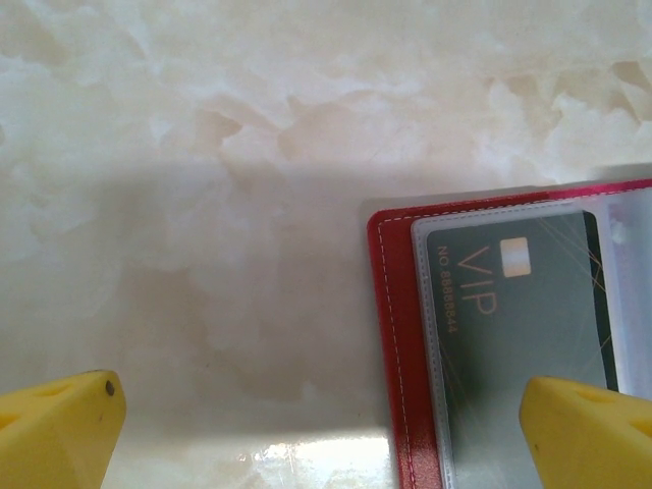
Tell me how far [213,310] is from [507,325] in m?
0.088

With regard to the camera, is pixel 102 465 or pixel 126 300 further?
pixel 126 300

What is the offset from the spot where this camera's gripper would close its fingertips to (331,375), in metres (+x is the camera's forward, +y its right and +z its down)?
(0.028, 0.003, 0.005)

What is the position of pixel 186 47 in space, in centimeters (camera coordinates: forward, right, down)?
(12.1, -4.0, -6.1)

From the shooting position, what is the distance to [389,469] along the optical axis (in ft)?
0.403

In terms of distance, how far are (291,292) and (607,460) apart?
0.269 feet

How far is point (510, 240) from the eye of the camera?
0.120 m

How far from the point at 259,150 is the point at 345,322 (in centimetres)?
5.9

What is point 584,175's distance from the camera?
0.128 metres

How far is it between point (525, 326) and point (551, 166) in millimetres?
52

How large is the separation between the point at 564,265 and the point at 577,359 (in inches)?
1.12

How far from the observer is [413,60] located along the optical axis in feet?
0.411

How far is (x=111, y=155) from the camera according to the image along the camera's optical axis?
11.9 cm

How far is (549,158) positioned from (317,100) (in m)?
0.076

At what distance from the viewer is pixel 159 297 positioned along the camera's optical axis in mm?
119

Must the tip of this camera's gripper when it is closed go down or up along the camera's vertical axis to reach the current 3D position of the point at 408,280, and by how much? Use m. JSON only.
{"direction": "up", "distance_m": 0.025}

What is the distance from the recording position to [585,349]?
12.0cm

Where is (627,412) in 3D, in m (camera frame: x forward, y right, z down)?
(0.072, 0.056, 0.030)

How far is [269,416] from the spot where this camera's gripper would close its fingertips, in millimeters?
35

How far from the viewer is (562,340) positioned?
119 millimetres

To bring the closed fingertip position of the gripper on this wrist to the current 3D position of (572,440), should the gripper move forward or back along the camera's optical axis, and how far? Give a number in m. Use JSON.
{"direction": "back", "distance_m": 0.017}

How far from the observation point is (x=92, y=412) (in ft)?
0.269

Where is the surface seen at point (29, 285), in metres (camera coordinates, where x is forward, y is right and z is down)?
(0.117, -0.086, 0.011)

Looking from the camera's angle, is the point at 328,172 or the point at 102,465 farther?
the point at 328,172
